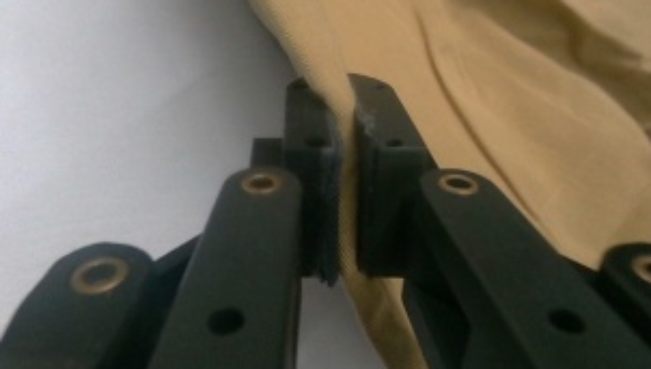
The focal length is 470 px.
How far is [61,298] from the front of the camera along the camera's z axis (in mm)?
60

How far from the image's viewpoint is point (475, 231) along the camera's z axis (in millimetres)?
70

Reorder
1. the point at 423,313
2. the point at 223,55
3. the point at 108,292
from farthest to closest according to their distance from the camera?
the point at 223,55, the point at 423,313, the point at 108,292

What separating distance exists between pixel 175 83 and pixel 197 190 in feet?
0.113

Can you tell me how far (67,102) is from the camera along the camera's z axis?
0.405 ft

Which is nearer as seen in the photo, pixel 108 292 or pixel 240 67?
pixel 108 292

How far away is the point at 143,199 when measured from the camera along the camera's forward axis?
4.78 inches

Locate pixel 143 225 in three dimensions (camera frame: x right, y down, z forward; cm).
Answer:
(-4.7, 1.1, 11.9)

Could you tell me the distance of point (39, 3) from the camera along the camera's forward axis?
131 millimetres

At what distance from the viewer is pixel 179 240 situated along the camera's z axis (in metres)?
0.121

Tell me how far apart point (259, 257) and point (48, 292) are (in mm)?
28

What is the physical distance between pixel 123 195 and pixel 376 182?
70 millimetres

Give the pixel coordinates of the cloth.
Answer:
(514, 85)

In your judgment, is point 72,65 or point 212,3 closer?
point 72,65

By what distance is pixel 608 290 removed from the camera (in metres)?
0.066

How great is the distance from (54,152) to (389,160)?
8.8 centimetres

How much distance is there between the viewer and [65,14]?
0.132 metres

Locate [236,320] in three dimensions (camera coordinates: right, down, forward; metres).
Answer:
(-0.011, 0.016, 0.057)
